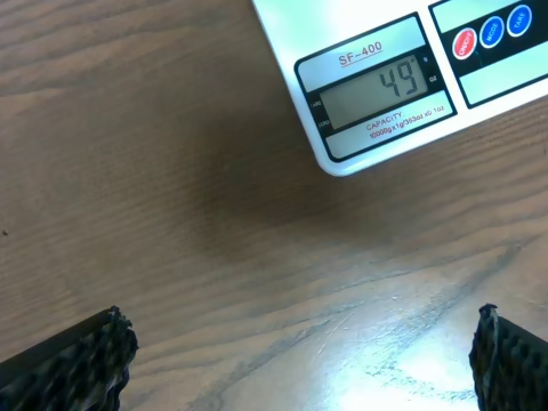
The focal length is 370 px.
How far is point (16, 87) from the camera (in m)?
0.216
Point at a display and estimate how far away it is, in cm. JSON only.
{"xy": [392, 83], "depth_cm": 18.5}
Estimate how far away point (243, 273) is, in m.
0.199
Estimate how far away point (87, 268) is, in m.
0.204
